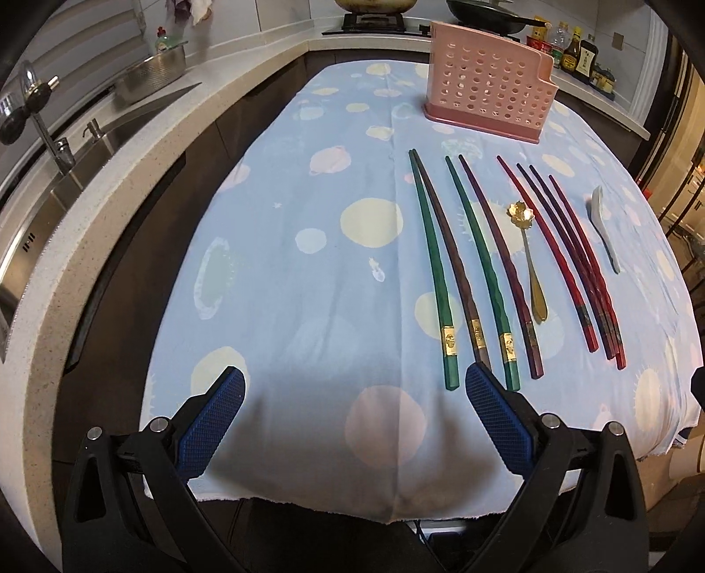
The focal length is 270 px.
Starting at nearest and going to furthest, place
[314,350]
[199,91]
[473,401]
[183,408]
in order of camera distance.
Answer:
[183,408]
[473,401]
[314,350]
[199,91]

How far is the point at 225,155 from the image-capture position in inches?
15.24

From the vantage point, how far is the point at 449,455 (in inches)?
4.93

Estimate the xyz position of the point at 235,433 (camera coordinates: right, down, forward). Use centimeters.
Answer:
(-7.1, 8.9, 13.5)

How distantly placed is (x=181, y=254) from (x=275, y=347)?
26.4cm

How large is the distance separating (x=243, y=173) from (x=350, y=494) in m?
0.30

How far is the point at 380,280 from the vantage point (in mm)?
185

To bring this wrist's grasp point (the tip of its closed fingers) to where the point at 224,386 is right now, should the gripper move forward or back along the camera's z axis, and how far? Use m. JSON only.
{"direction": "back", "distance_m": 0.039}

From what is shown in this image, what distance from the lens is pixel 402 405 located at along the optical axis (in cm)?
14.3

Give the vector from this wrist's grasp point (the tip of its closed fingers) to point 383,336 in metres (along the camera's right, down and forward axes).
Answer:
(0.019, -0.003, 0.034)

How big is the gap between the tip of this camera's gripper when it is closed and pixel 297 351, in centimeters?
4.6

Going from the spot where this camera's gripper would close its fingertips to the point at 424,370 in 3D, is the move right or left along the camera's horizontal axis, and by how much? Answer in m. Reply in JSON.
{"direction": "right", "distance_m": 0.043}

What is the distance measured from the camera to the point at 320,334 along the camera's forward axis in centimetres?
16.7

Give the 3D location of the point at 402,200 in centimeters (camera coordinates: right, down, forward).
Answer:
(4.2, -7.4, 22.5)

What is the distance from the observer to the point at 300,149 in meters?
0.28

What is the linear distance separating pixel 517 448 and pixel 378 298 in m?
0.13

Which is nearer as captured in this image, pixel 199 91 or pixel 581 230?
pixel 581 230

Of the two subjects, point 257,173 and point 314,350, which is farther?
point 257,173

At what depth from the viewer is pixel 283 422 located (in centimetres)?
14.0

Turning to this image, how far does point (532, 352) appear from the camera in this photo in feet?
0.49

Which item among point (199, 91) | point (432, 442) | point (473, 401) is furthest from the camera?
point (199, 91)

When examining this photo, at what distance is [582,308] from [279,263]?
244mm

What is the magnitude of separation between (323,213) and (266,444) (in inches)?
6.95

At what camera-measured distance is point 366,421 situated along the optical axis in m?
0.14

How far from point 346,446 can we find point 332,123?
0.34 m

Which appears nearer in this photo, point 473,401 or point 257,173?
point 473,401

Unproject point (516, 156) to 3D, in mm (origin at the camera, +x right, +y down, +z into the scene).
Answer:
(207, -164, 270)
